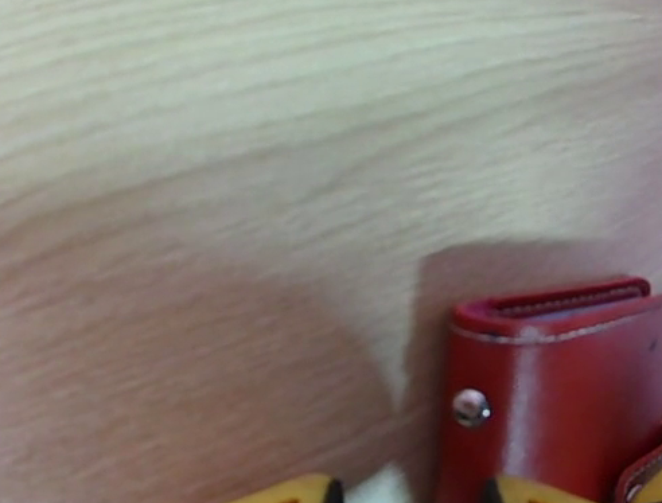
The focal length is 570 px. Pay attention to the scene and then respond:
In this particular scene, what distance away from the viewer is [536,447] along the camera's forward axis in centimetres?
9.6

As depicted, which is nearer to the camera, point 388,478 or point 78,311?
point 78,311

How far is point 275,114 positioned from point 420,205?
0.101ft

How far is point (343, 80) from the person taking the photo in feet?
0.287

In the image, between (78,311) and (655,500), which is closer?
(78,311)

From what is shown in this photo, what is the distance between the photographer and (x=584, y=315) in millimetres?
99

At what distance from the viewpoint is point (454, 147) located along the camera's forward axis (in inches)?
3.92

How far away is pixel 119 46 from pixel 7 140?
0.020 meters

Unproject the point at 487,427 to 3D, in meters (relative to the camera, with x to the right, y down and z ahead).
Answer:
(0.027, 0.032, 0.095)

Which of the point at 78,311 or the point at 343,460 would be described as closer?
the point at 78,311

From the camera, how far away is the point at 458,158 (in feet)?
0.328

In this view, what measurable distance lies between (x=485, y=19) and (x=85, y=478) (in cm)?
10.7

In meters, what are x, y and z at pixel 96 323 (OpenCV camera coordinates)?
(-0.034, 0.010, 0.075)

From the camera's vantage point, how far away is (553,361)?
95 millimetres

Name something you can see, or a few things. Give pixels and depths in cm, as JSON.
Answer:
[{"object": "metal snap stud", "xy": [470, 409], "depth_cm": 9.6}]

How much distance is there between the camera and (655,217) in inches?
5.30

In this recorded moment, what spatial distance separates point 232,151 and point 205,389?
0.119ft

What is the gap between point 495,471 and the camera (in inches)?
3.74
